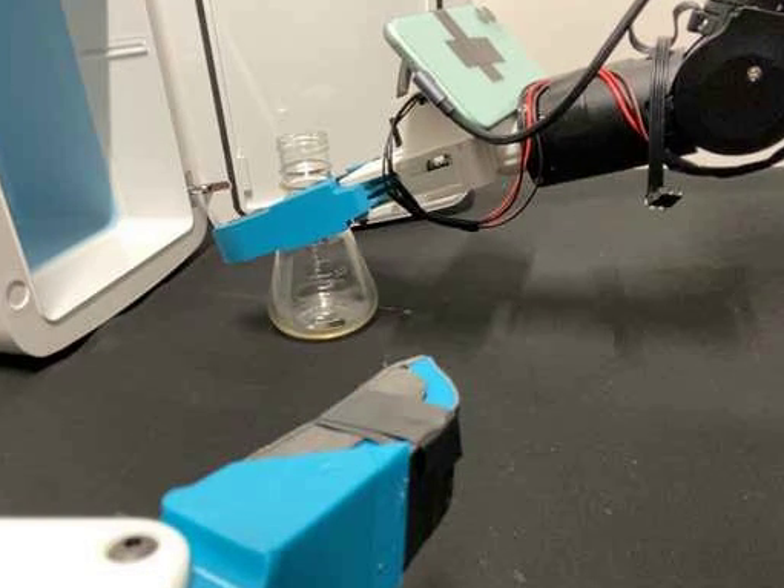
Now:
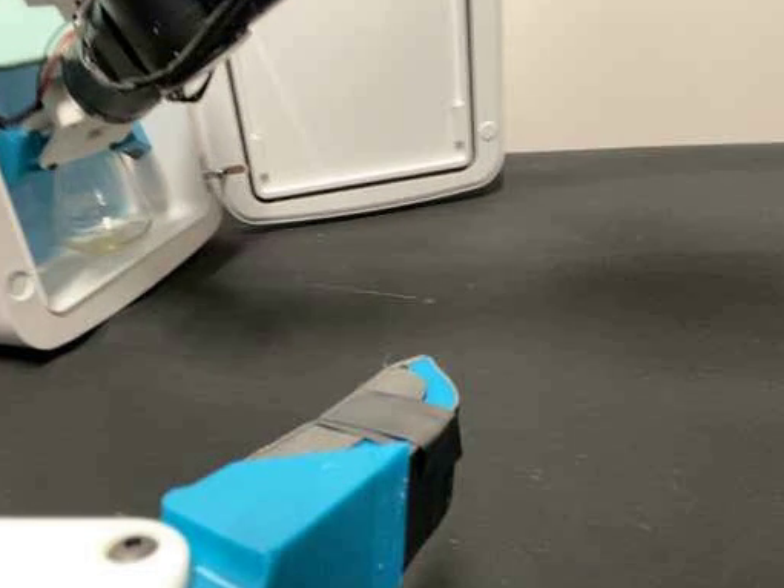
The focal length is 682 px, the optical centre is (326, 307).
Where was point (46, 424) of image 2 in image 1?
[45, 427]
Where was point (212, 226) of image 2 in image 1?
[197, 239]
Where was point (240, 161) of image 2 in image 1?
[224, 178]
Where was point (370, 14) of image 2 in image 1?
[351, 40]
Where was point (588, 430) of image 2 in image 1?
[557, 427]
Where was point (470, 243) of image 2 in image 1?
[446, 256]
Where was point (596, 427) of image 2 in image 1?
[564, 425]
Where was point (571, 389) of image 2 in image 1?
[542, 390]
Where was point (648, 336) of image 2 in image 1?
[611, 343]
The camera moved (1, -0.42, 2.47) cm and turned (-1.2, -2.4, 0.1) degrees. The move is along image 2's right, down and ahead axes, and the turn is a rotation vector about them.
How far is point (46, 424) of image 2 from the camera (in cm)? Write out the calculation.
Match in image 1: (45, 427)
Lens distortion: small
Corrected for the turn = (45, 427) rotated by (1.2, 2.4, -0.1) degrees = (79, 411)
Disparity in x = 79 - 46 = 33 px
Pixels from centre = 79 - 326 = -247 px
Depth = (focal length · move right - pixels from centre · move ahead) / disparity = (682 · 1 - (-247) · 2.47) / 33 = (682 - (-610.09)) / 33 = 1292.09 / 33 = 39.2 cm
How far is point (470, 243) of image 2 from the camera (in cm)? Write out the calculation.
Match in image 1: (446, 256)
Lens distortion: small
Corrected for the turn = (446, 256) rotated by (1.2, 2.4, -0.1) degrees = (476, 241)
Disparity in x = 476 - 470 = 6 px, too small to triangulate
Depth by eye ≈ 55.2 cm
